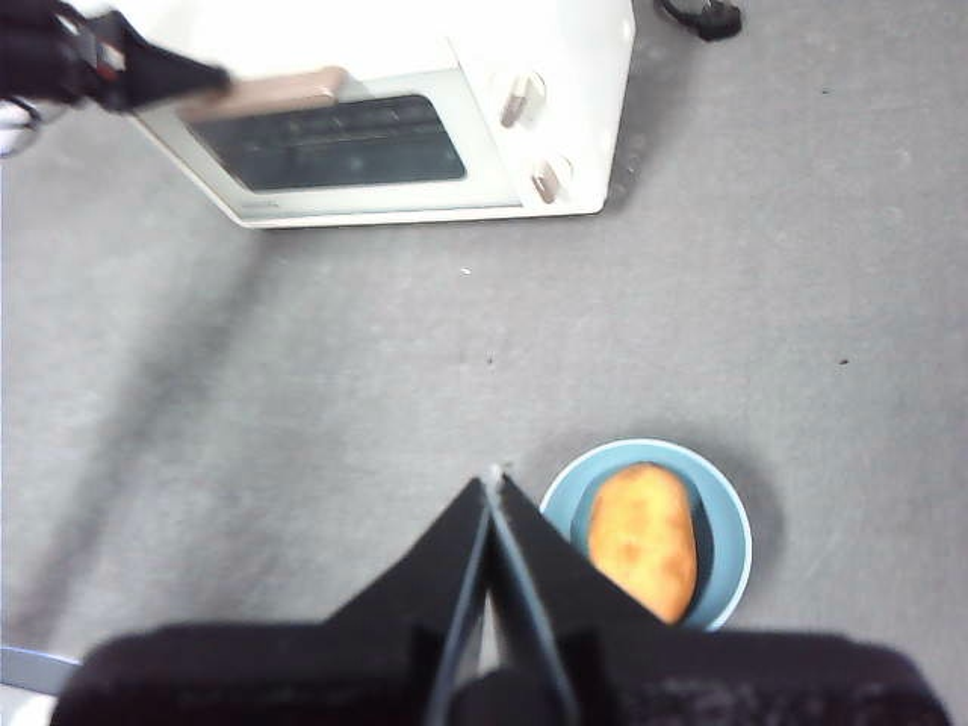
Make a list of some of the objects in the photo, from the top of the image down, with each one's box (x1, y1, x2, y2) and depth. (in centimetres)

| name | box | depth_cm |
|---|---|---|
| white toaster oven | [115, 0, 635, 227] | 49.7 |
| blue bowl | [540, 439, 752, 631] | 40.1 |
| orange bread roll | [588, 463, 697, 623] | 39.0 |

